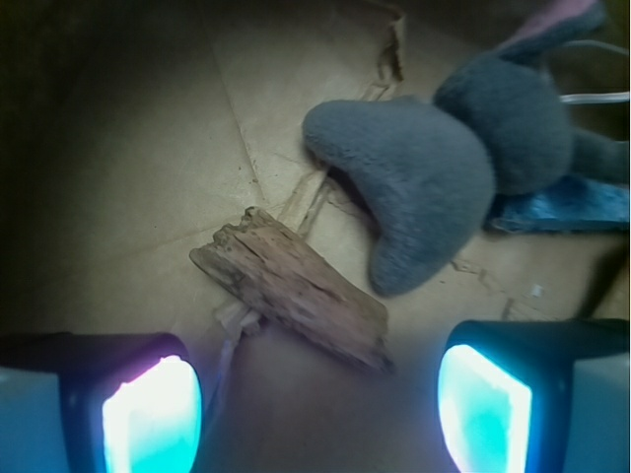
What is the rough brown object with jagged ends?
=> A piece of wood
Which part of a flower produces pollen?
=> The anther
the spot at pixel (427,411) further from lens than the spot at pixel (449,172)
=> Yes
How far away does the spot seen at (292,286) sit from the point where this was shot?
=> 8.2 centimeters
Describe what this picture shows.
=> A rough piece of wood and a grey plush toy lie on a creased brown surface, with two glowing gripper fingers at the bottom corners.
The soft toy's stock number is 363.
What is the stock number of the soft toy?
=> The soft toy's stock number is 363.
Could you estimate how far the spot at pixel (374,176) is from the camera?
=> 8.0 centimeters
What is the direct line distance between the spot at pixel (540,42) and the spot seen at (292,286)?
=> 8.0 centimeters
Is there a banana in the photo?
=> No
